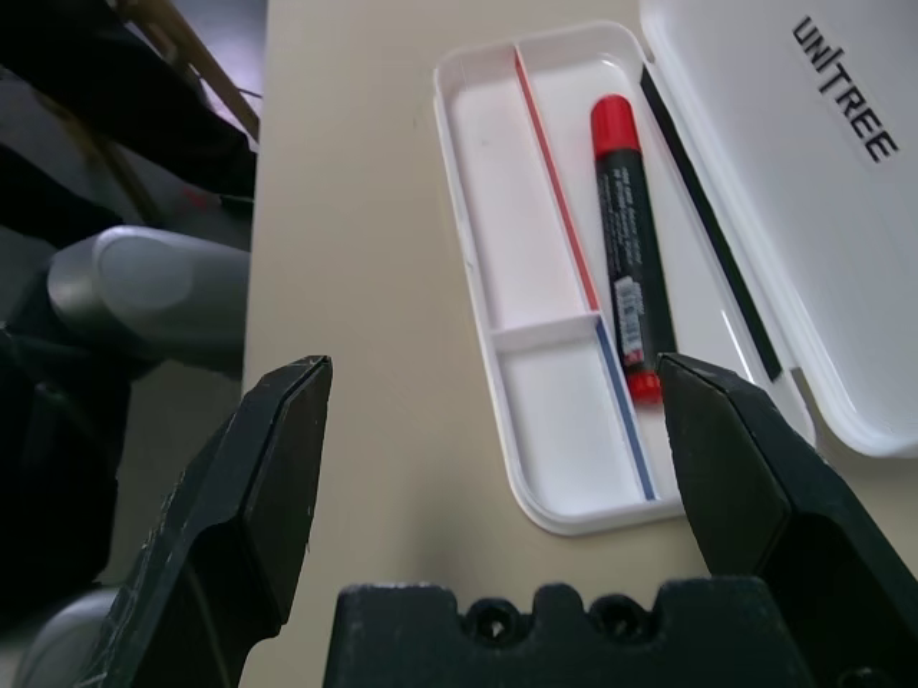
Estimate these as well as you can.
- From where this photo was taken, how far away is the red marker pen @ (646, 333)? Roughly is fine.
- 18 centimetres
